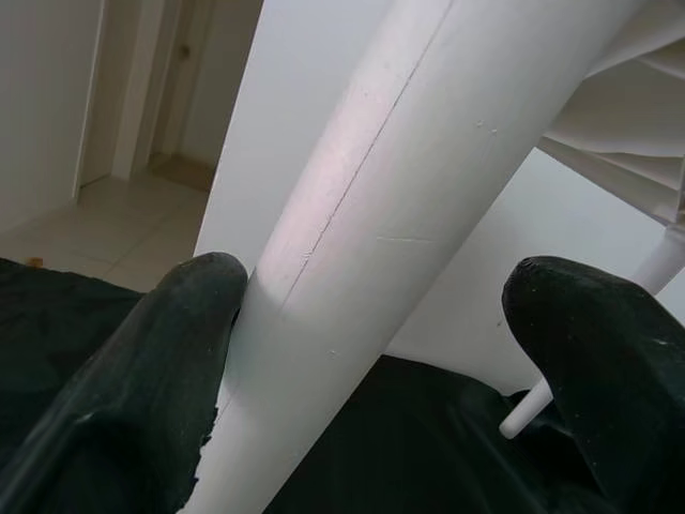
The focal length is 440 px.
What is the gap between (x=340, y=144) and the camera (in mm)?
82

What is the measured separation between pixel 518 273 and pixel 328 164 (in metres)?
0.05

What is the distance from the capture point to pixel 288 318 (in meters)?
0.09

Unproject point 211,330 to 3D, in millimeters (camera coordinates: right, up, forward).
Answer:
(-23, -13, 74)

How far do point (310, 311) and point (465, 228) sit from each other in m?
0.04

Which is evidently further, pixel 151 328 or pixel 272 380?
pixel 272 380

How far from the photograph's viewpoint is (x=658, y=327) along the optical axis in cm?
6.3

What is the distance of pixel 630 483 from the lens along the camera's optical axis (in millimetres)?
62

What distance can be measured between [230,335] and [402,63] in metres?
0.06

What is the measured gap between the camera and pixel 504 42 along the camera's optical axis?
0.223 ft

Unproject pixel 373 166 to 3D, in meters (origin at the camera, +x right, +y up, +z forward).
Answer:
(0.005, 0.016, 0.079)

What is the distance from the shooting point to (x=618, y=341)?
0.214 ft

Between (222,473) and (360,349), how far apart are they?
0.05 m

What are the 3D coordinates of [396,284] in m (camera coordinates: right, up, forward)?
(0.010, -0.006, 0.086)

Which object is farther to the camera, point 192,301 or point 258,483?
point 258,483

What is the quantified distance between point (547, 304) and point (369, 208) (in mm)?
39

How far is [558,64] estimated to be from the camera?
0.07 metres

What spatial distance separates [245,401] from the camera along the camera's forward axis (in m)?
0.10

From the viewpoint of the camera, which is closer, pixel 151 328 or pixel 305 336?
pixel 151 328

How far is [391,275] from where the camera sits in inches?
3.34
